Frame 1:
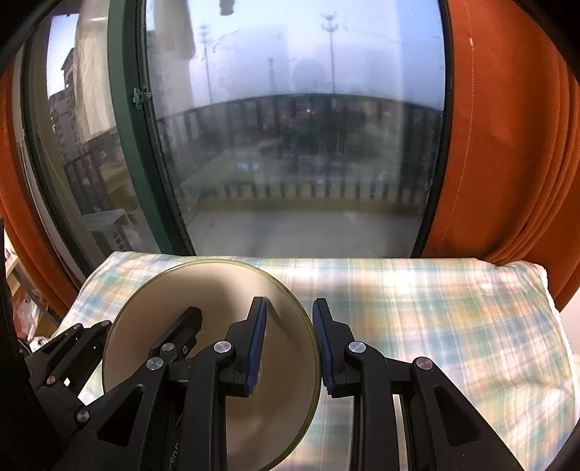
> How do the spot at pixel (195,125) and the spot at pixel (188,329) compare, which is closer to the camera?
spot at pixel (188,329)
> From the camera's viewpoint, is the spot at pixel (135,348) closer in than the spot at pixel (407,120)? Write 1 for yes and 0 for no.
1
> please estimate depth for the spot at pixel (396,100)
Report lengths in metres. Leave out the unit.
0.348
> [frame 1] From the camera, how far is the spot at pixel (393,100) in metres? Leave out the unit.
0.349
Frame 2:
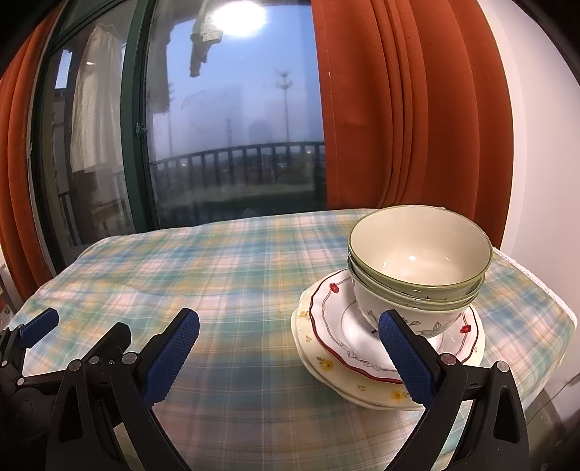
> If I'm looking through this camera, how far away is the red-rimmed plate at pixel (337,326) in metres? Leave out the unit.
0.201
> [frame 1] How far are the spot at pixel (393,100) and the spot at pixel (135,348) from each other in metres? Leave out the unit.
0.543
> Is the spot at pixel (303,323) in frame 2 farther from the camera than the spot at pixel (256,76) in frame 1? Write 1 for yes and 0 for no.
0
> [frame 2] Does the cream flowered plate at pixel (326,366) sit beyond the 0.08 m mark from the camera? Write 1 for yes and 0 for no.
1
